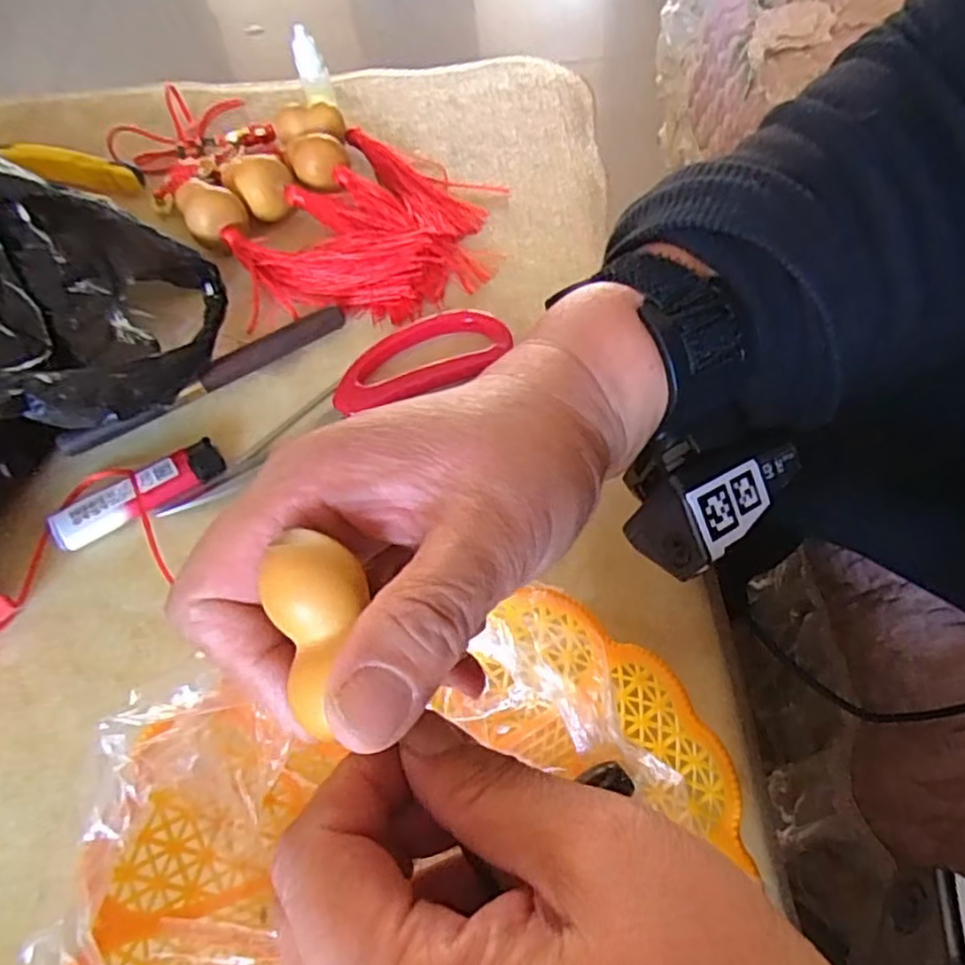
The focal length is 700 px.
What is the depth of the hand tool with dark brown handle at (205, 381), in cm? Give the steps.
Endpoints: (62, 453), (344, 312)
Real span ≈ 16.4 cm
Apparent span = √((344 - 62)² + (453 - 312)²) = 315 px
Distance from the camera = focal length × real span / apparent span = 700 × 16.4 / 315 = 36.4 cm
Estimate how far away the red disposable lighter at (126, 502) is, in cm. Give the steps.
Endpoints: (51, 538), (220, 453)
Real span ≈ 9.1 cm
Apparent span = √((220 - 51)² + (538 - 453)²) = 189 px
Distance from the camera = focal length × real span / apparent span = 700 × 9.1 / 189 = 33.7 cm
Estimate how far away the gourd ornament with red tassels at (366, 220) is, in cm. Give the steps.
Endpoints: (106, 142), (503, 195)
Real span ≈ 24.6 cm
Apparent span = √((503 - 106)² + (195 - 142)²) = 401 px
Distance from the camera = focal length × real span / apparent span = 700 × 24.6 / 401 = 42.9 cm
